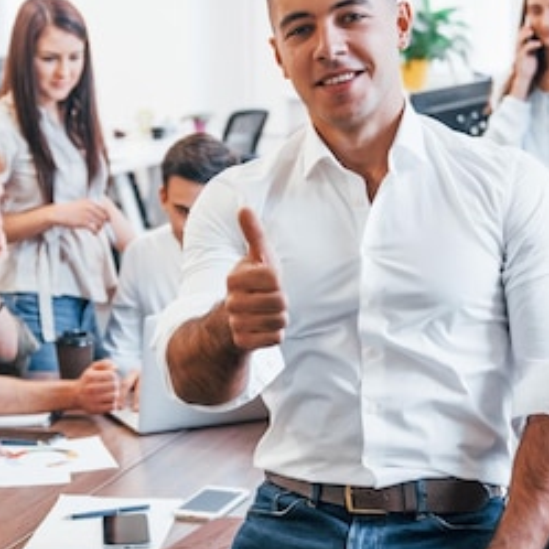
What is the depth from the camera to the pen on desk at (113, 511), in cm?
254.5
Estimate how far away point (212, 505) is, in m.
2.574
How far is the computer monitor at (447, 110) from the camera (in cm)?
423.2
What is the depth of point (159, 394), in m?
3.059
